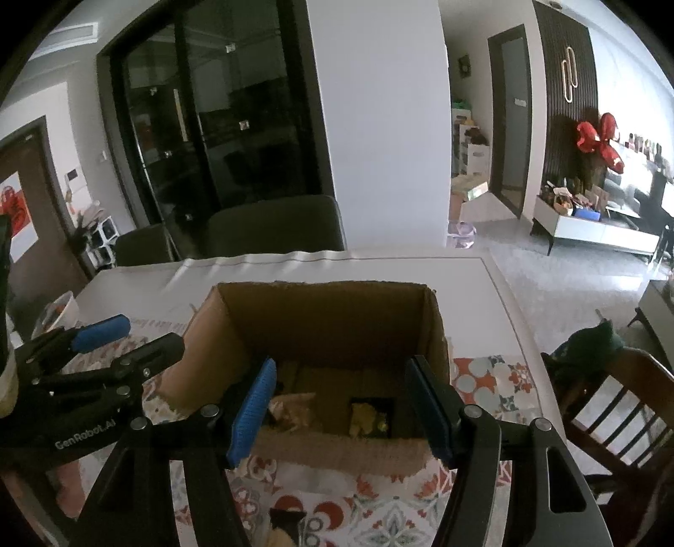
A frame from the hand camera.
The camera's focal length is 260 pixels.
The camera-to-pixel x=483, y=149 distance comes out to 252 cm.
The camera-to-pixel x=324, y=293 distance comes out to 25 cm.
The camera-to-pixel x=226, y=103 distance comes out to 104 cm.
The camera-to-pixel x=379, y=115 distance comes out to 97 cm.
